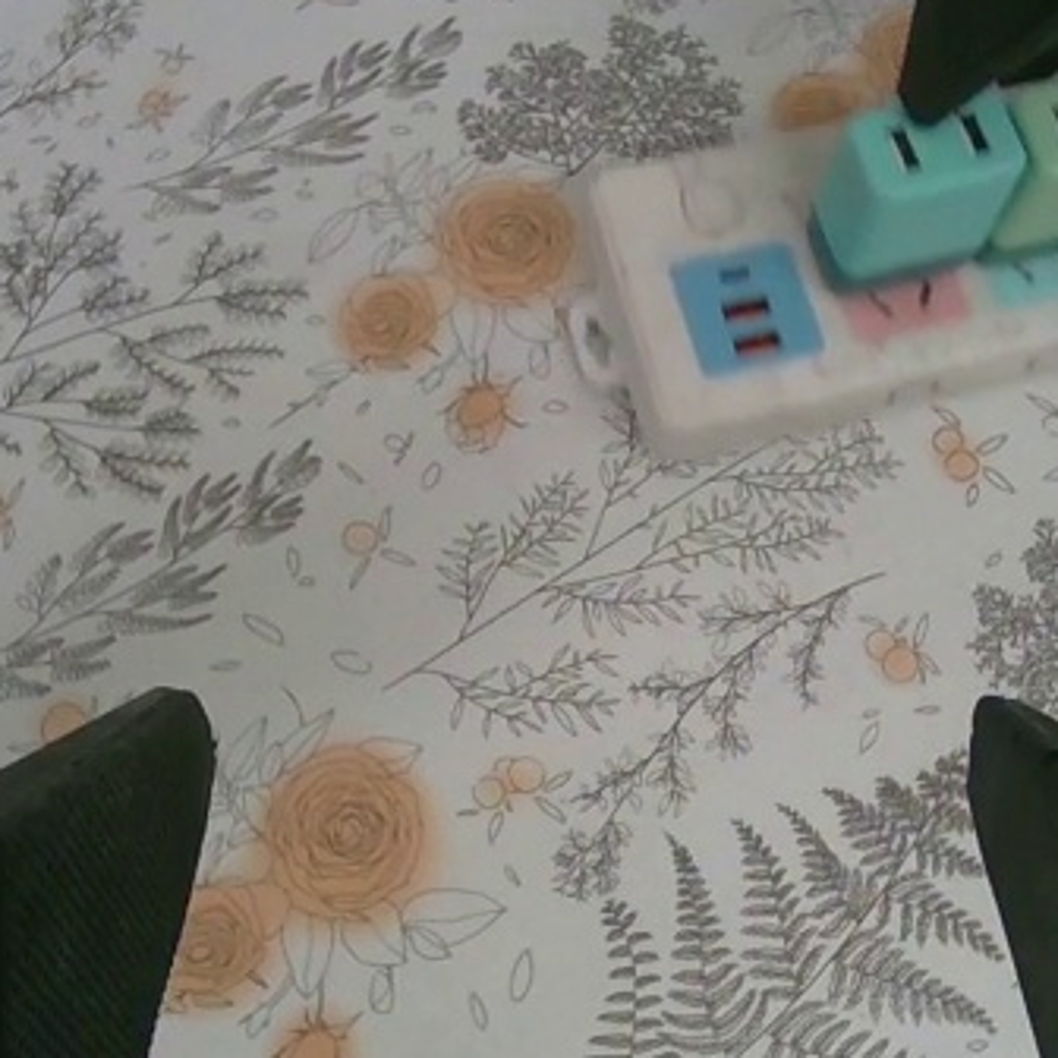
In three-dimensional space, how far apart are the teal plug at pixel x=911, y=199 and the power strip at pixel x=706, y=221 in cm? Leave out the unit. 6.5
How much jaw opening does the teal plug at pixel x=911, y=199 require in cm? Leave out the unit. 5.2
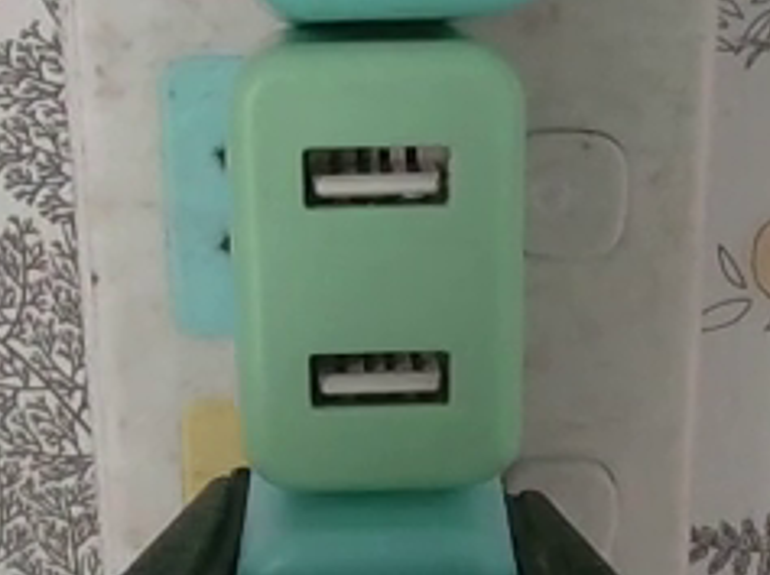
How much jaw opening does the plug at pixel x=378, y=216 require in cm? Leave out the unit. 2.4
